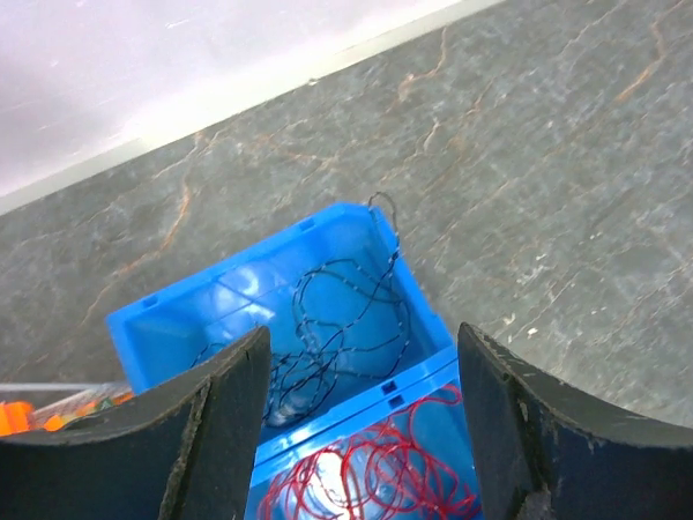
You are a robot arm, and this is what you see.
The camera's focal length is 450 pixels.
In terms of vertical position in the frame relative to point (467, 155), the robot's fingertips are further down.
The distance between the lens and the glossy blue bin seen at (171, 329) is 0.407 m.
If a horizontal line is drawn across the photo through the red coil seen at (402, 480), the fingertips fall above it.
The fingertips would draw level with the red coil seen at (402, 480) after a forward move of 0.045 m.
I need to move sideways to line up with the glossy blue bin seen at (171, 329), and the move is 0.176 m to the left.
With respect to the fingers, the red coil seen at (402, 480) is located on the right.
